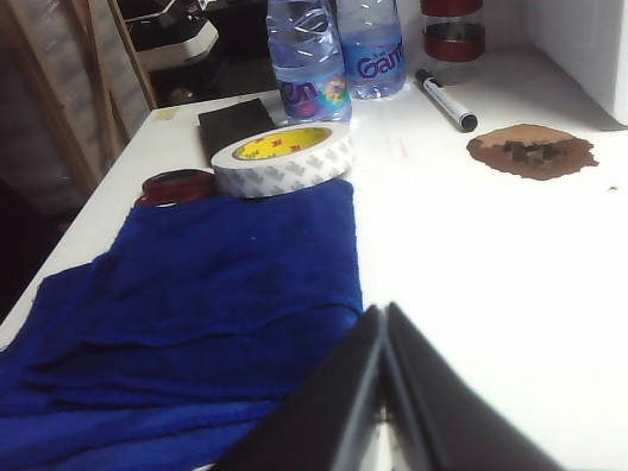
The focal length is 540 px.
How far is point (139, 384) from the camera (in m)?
0.292
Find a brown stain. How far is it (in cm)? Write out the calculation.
Position in the image: (528, 150)
Opposite edges: (472, 139), (597, 164)
Size in pixels = √((597 - 472)² + (164 - 139)²) = 127 px
Physical size ≈ 10.8 cm
Depth = focal length · physical size / size in pixels = 540 · 10.8 / 127 = 45.9 cm
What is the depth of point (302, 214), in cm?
39.6
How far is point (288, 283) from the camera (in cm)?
33.8
